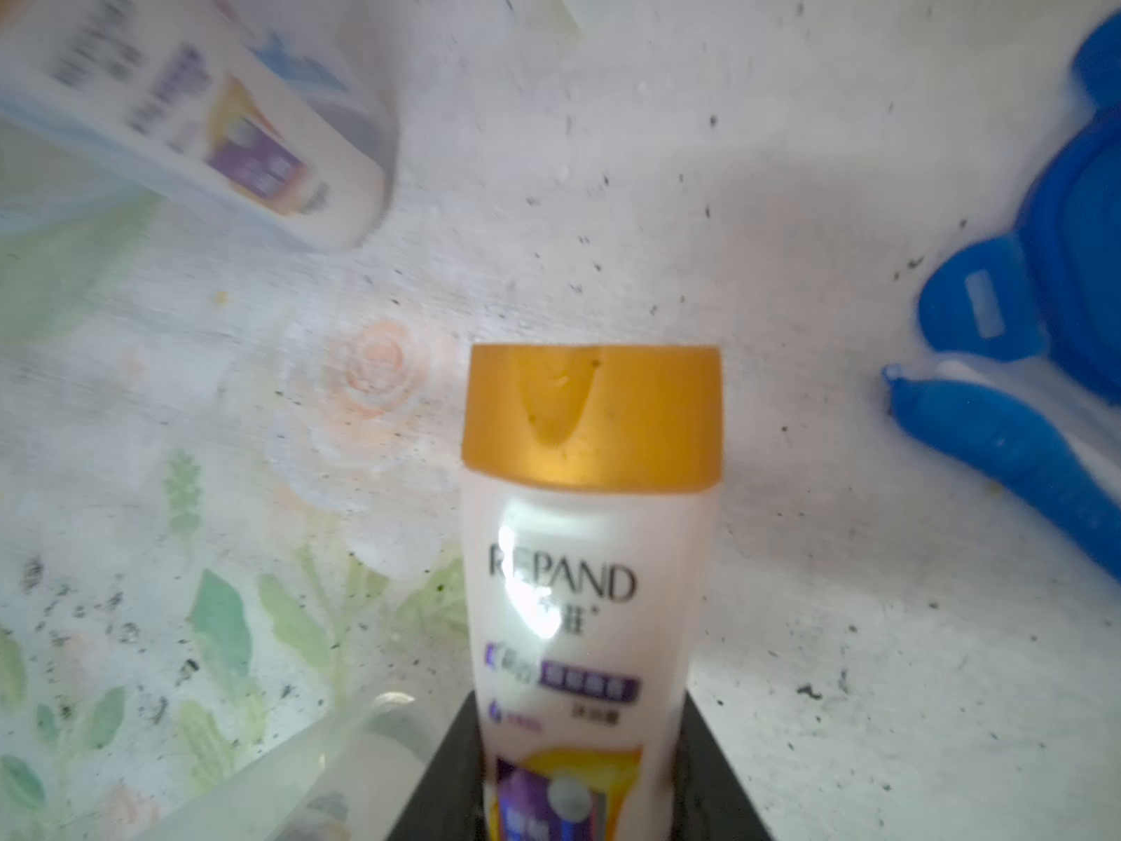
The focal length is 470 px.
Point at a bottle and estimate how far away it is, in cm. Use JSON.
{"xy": [591, 582], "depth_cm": 7.2}
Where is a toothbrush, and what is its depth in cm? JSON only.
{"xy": [1079, 473], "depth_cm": 12.3}
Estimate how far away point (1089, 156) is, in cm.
13.0
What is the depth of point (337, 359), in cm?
19.5
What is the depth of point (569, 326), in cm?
17.0
